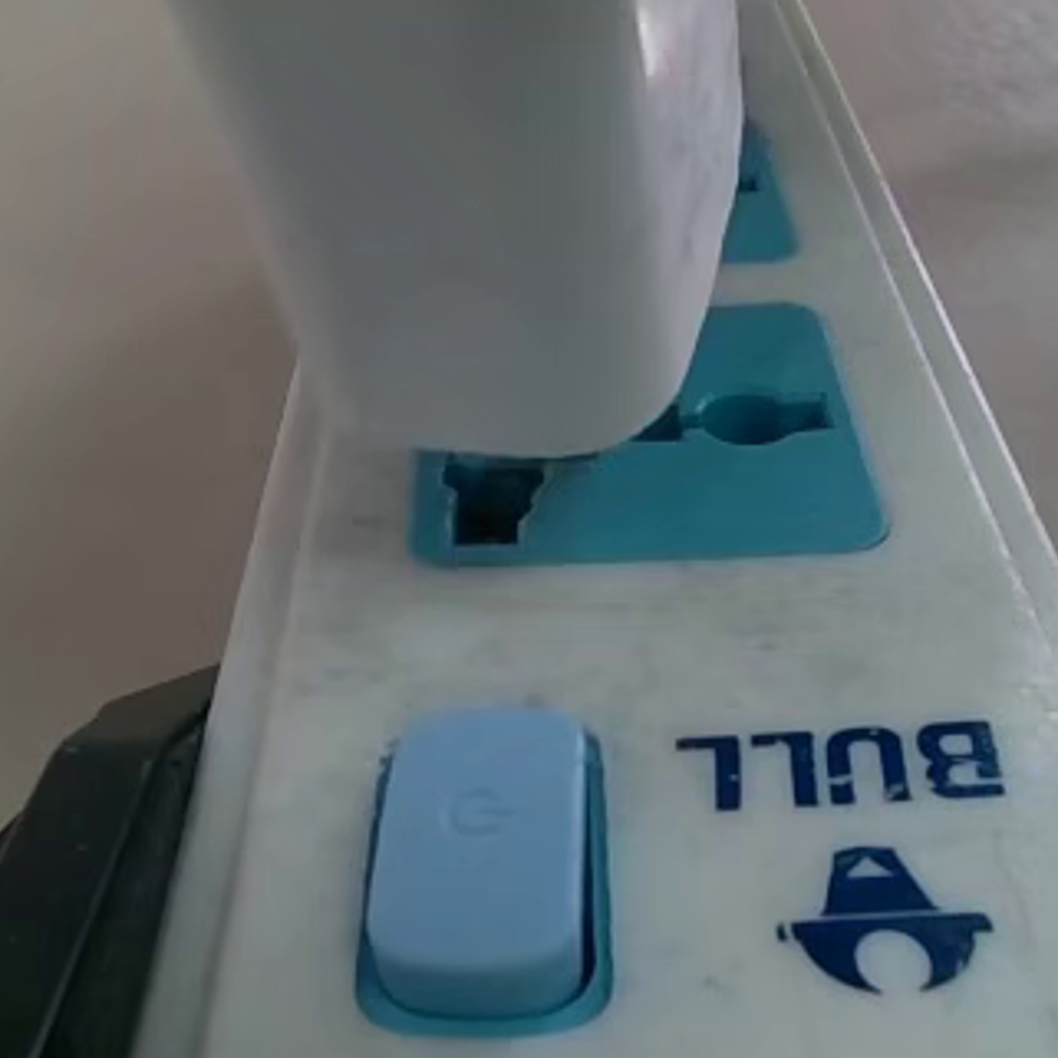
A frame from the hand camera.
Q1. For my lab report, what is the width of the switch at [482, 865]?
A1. I'd estimate 1.1 cm.

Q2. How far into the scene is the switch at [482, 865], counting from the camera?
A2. Somewhere near 6.6 cm.

